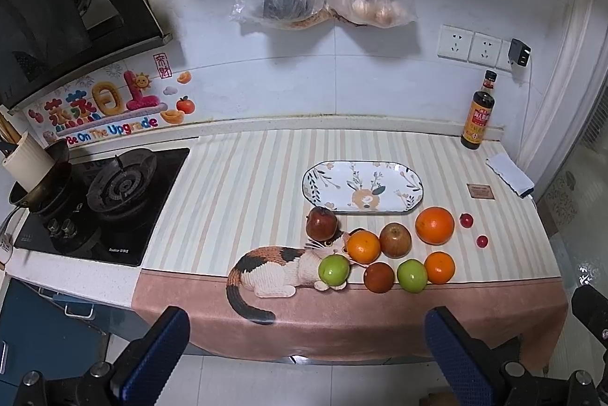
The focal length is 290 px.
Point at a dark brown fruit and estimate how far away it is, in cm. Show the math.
Pixel: (322, 222)
Edge pixels: (316, 240), (327, 208)
Size in the image = √((327 - 316)² + (240 - 208)²) = 34 px
Physical size ≈ 6.7 cm
Depth = focal length × physical size / size in the image = 290 × 6.7 / 34 = 57.1 cm
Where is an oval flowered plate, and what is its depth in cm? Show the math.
Pixel: (343, 186)
Edge pixels: (302, 186), (422, 186)
Size in the image = 422 - 302 = 120 px
Physical size ≈ 28.2 cm
Depth = focal length × physical size / size in the image = 290 × 28.2 / 120 = 68.2 cm
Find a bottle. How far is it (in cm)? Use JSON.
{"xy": [483, 102], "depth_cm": 60.9}
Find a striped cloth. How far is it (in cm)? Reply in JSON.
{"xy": [237, 199], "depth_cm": 67.5}
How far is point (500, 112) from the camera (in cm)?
68.8
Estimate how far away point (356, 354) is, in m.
0.587
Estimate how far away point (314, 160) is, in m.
0.736
